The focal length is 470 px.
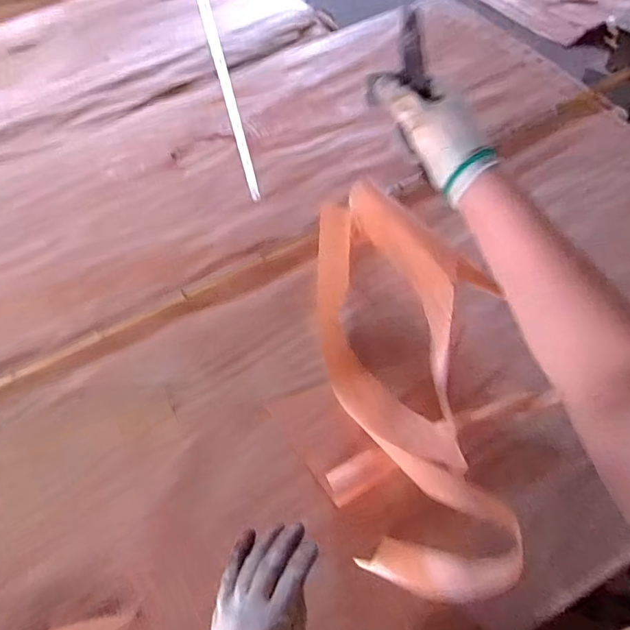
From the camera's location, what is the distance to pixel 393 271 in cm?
83.7

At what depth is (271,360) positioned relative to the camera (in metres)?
0.773

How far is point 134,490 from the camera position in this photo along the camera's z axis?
2.290 feet

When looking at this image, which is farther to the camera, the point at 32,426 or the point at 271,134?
the point at 271,134

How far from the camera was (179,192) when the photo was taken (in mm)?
1000

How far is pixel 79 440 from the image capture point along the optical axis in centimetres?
74.0

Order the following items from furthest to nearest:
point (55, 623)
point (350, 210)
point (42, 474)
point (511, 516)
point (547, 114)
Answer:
point (547, 114) → point (350, 210) → point (42, 474) → point (55, 623) → point (511, 516)

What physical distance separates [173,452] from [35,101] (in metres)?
1.901

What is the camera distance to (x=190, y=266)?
0.900 metres

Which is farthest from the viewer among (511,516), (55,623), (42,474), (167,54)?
(167,54)

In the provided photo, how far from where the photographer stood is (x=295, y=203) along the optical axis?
94.2 centimetres

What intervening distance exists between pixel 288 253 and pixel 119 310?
32.7 cm

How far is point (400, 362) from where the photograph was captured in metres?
0.776

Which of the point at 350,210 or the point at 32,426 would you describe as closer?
the point at 32,426

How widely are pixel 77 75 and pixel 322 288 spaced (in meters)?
1.892

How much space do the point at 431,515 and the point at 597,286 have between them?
383mm

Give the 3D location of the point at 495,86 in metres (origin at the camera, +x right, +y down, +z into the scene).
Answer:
(0.396, -0.500, 1.033)

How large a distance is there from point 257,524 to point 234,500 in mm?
48

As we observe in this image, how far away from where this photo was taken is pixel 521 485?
68.3 centimetres

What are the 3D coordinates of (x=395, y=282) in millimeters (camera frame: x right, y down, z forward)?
(142, -58, 829)

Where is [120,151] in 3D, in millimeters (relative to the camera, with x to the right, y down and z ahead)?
(-470, -395, 1129)

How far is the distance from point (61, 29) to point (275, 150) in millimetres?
1908

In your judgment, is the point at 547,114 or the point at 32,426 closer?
the point at 32,426
